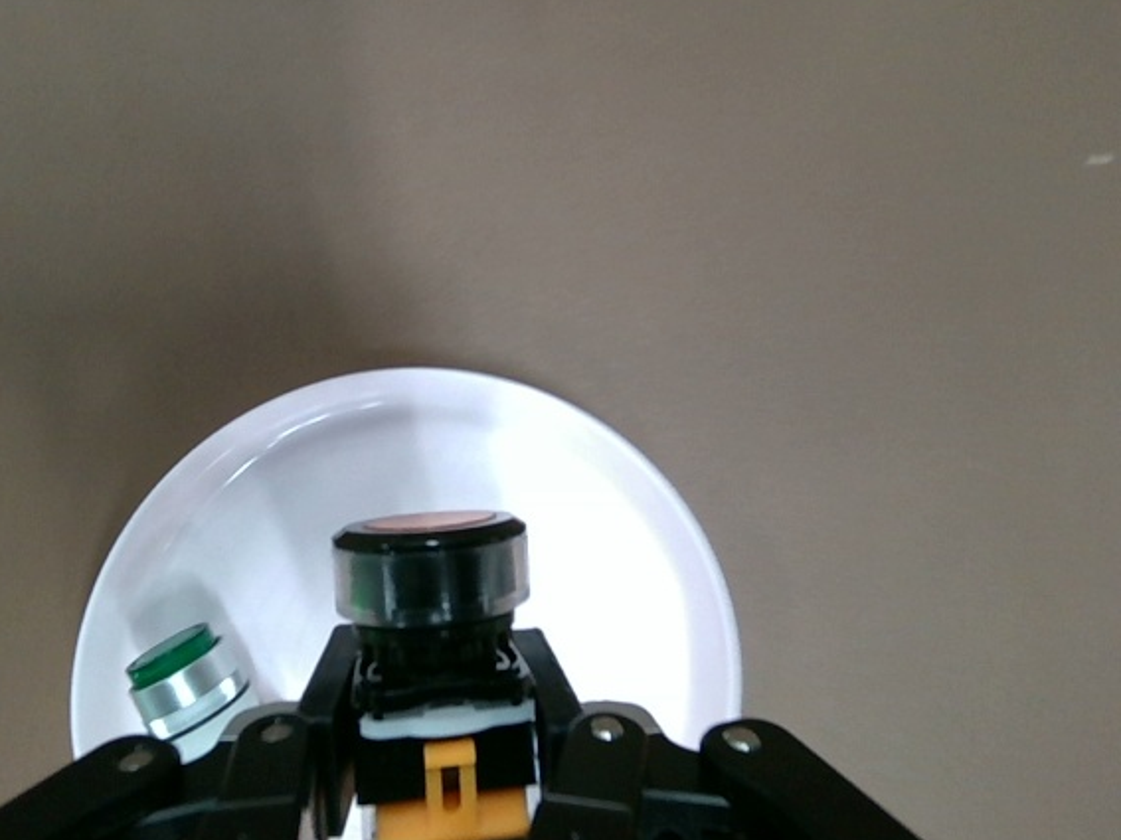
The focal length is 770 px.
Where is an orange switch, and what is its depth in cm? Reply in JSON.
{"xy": [430, 582], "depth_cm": 12.2}
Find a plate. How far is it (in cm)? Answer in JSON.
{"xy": [617, 503], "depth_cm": 21.9}
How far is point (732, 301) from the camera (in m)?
0.23
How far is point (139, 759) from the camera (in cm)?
10.7
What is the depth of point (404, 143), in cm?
22.2
